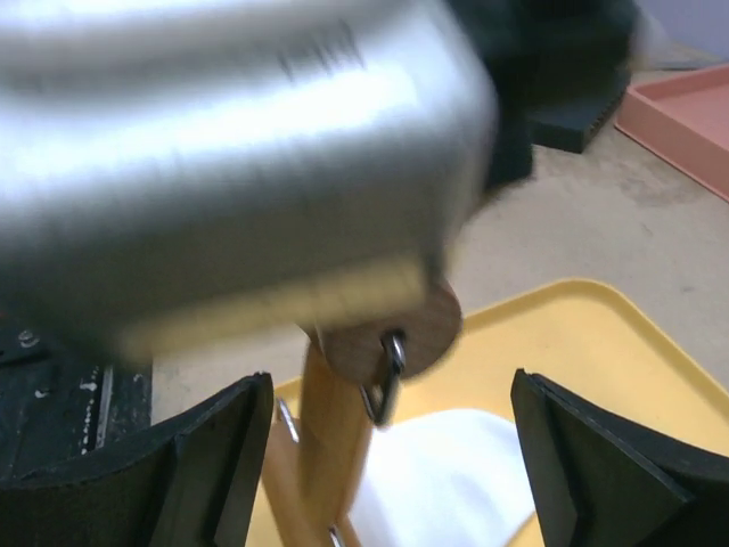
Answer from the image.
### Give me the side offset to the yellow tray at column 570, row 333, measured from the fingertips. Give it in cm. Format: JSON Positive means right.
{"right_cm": 11.5}

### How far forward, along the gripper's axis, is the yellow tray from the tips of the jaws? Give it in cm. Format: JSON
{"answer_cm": 11.5}

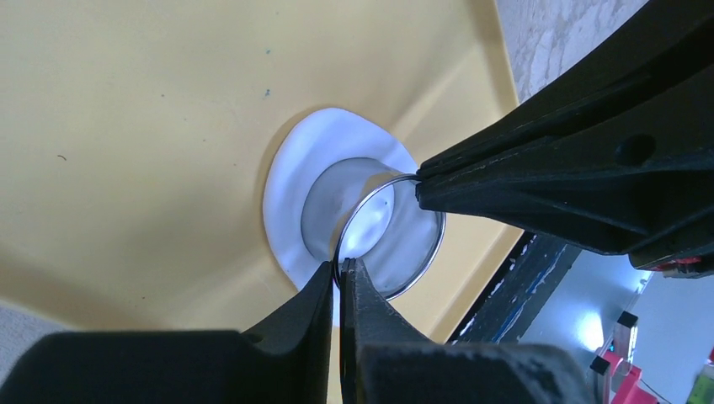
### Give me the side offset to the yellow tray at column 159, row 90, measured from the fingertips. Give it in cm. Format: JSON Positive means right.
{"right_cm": -5.6}

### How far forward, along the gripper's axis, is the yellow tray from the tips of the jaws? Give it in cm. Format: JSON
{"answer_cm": 2.2}

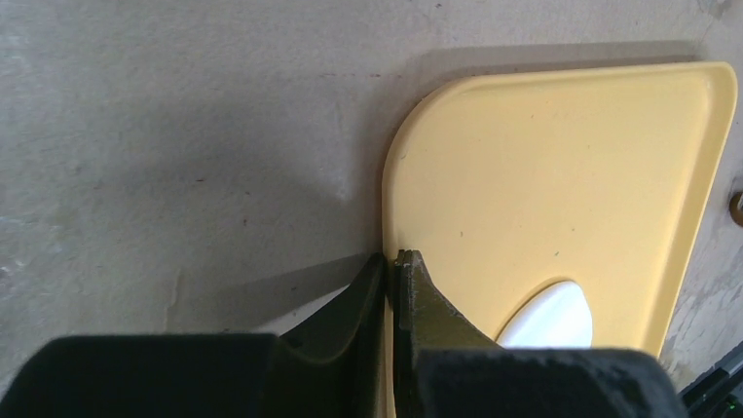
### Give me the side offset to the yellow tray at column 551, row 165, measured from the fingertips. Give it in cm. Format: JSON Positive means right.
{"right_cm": 6.6}

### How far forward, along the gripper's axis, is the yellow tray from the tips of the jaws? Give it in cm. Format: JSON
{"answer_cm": 4.8}

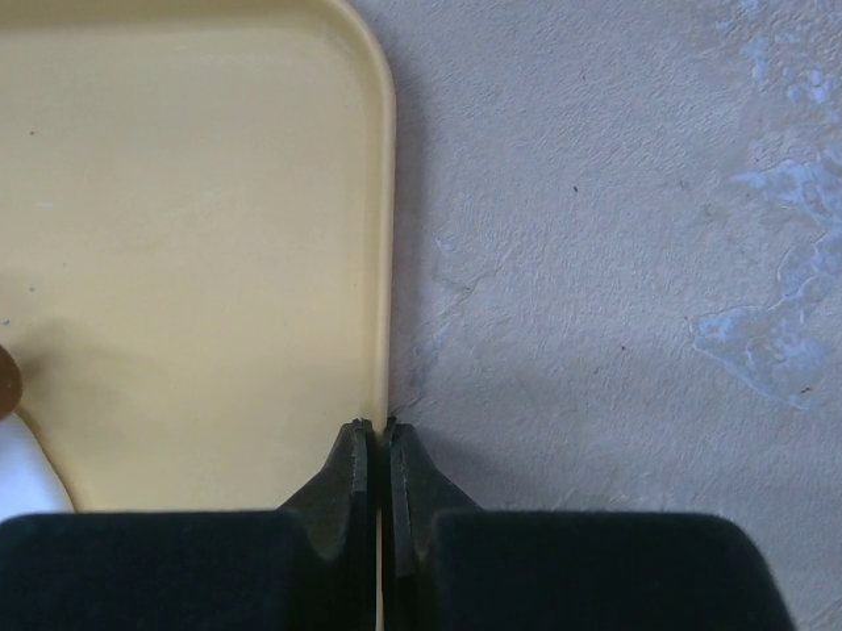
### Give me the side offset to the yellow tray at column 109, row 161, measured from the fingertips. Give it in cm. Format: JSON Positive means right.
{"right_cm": -7.7}

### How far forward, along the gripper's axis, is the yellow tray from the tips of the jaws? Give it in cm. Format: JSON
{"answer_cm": 6.0}

